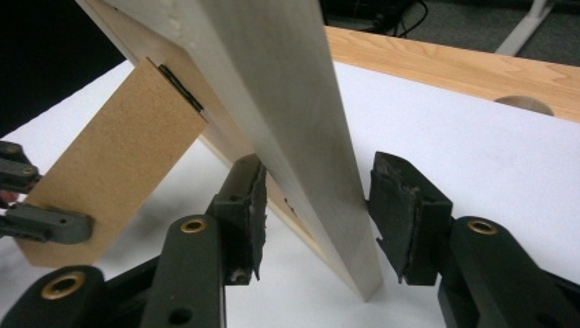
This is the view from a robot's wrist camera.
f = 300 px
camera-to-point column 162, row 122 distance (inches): 6.8
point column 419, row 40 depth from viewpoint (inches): 55.2
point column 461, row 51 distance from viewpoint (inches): 13.7
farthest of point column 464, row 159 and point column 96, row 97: point column 96, row 97
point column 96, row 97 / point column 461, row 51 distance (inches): 20.0
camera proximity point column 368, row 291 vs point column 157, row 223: point column 368, row 291
